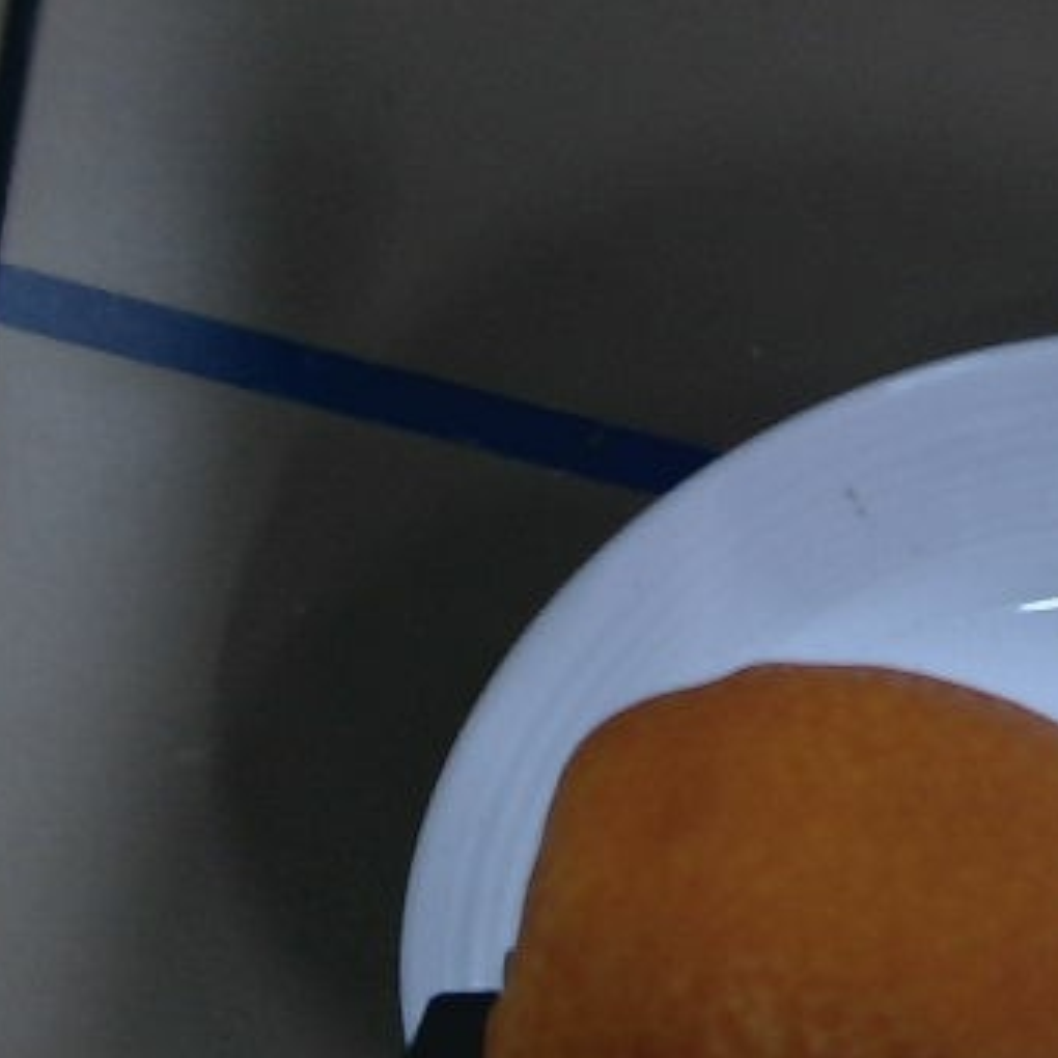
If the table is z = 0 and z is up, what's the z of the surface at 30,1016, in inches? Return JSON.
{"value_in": 0.0}

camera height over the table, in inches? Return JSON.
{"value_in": 8.9}

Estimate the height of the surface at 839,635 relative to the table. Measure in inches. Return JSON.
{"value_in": 0.8}

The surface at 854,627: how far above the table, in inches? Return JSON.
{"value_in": 0.8}

